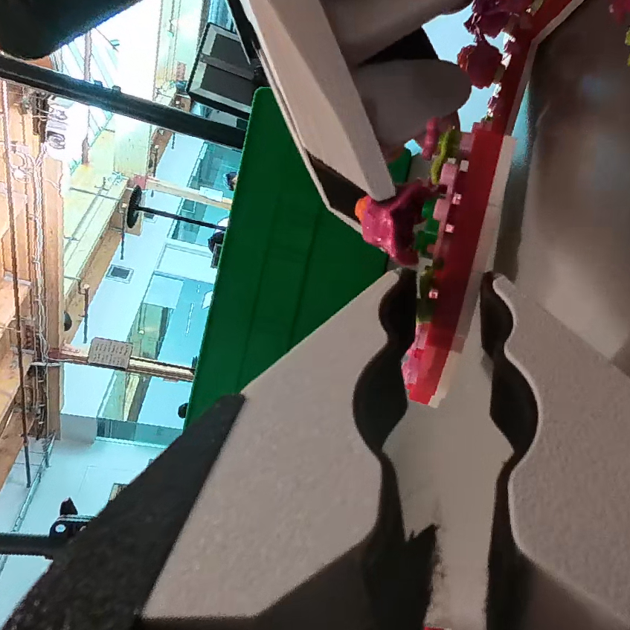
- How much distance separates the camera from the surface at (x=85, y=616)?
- approx. 69 mm
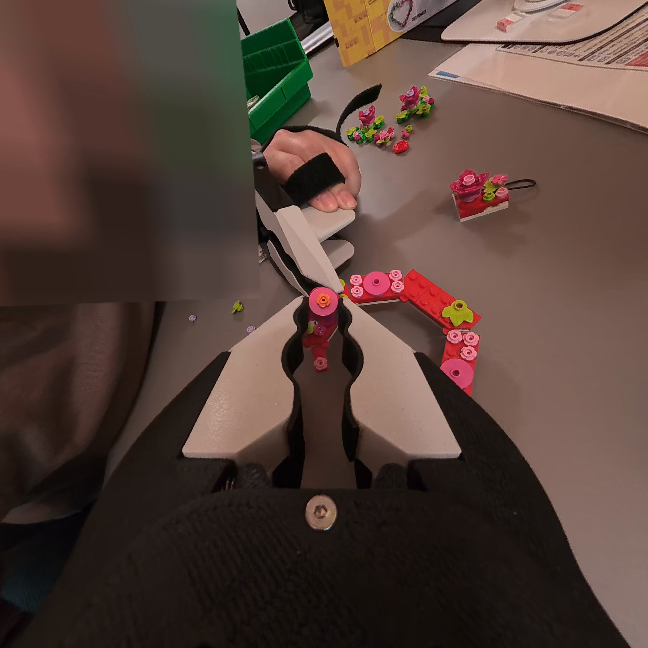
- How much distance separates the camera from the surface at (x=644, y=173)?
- approx. 169 mm
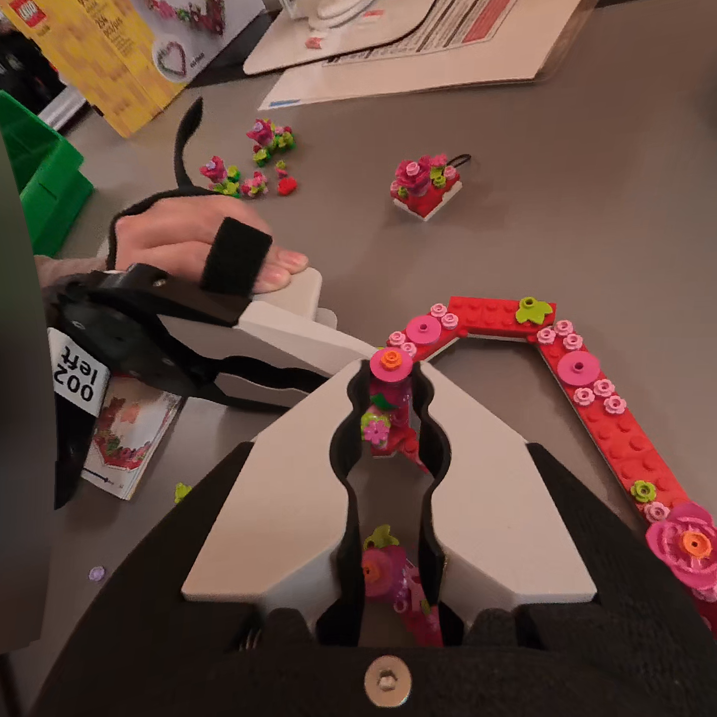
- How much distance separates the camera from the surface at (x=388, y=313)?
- approx. 237 mm
